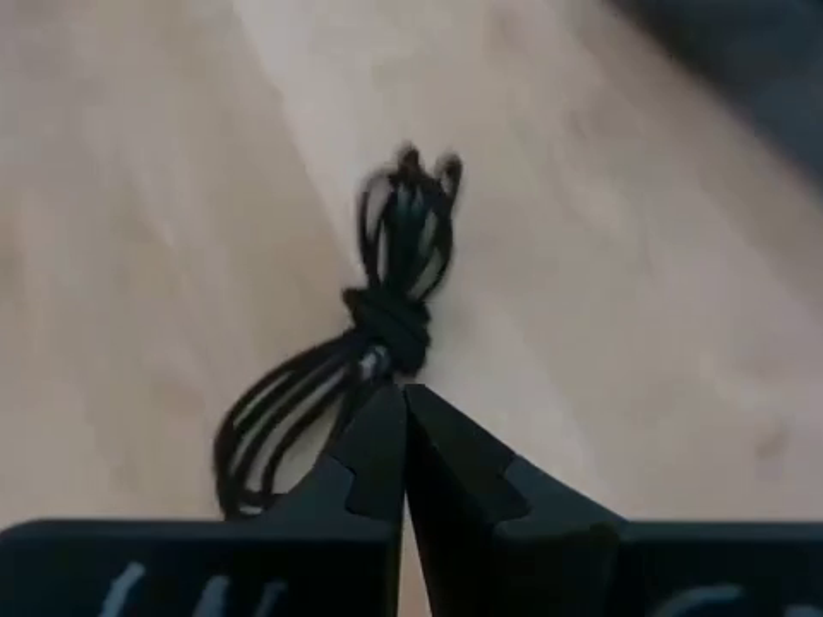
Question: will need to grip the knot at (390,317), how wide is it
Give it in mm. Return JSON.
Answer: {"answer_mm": 20}

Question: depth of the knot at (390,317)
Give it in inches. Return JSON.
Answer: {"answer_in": 7}

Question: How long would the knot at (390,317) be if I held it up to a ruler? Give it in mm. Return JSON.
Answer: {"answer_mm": 31}

